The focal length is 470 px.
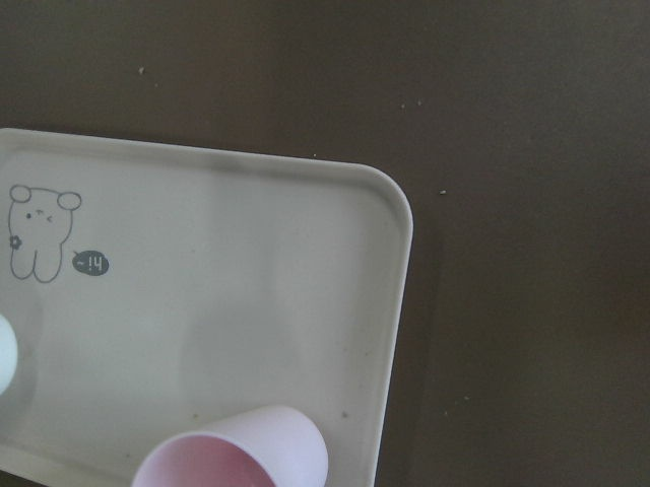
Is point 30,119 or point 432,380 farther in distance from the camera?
point 30,119

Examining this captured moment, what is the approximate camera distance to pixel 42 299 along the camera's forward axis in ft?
1.036

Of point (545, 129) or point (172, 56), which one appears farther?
point (172, 56)

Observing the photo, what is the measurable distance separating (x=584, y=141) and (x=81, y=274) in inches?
12.18

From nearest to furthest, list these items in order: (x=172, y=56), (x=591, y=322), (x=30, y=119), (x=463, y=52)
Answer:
(x=591, y=322), (x=463, y=52), (x=172, y=56), (x=30, y=119)

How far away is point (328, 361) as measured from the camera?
0.266 metres

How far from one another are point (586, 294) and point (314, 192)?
15.3 cm

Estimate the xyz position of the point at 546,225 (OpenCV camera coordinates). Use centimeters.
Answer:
(11.4, -0.8, 24.2)

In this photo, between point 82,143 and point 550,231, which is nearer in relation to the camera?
point 550,231

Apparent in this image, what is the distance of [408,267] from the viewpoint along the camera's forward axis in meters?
0.258

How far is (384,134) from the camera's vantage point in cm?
26.5

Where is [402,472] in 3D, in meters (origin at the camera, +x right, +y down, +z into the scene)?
(0.041, 0.125, 0.254)

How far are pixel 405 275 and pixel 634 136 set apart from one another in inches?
5.25

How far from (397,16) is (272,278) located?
16.5 centimetres

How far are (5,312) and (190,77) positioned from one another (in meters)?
0.206

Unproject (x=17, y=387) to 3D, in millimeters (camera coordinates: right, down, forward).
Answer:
(-210, 99, 318)

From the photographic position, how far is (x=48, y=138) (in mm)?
314

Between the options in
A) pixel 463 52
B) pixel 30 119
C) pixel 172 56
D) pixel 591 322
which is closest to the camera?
pixel 591 322

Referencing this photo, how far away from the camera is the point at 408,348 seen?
0.256 meters

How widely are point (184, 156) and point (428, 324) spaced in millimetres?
177

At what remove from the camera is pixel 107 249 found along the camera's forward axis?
305 millimetres

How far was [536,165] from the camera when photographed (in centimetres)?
24.4

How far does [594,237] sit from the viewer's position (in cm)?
23.6
